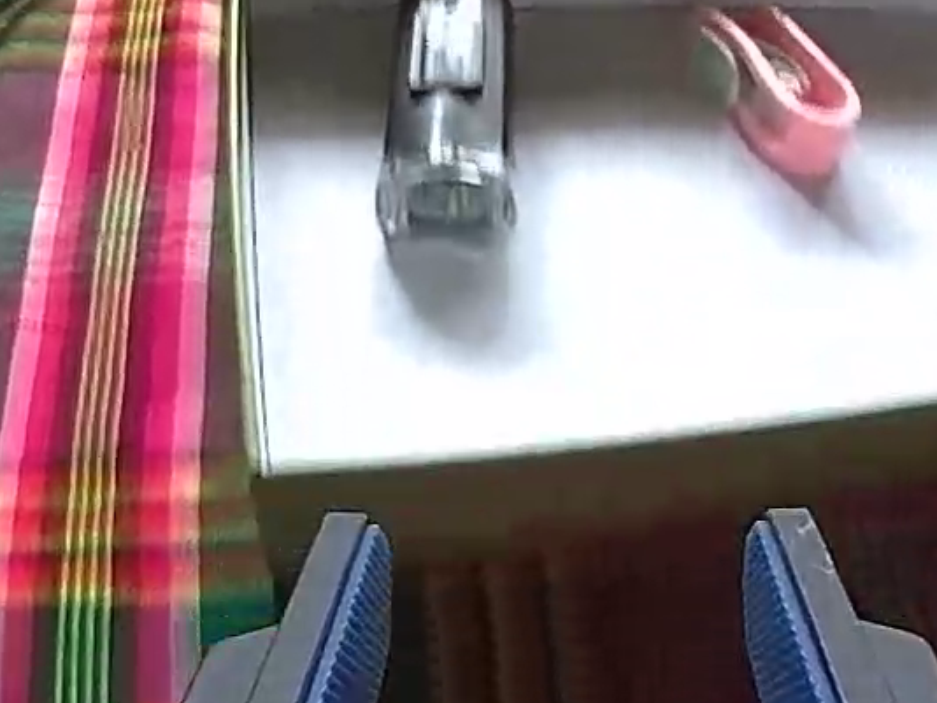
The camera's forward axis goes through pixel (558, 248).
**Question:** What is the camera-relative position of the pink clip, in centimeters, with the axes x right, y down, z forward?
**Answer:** [4.9, -3.6, 23.4]

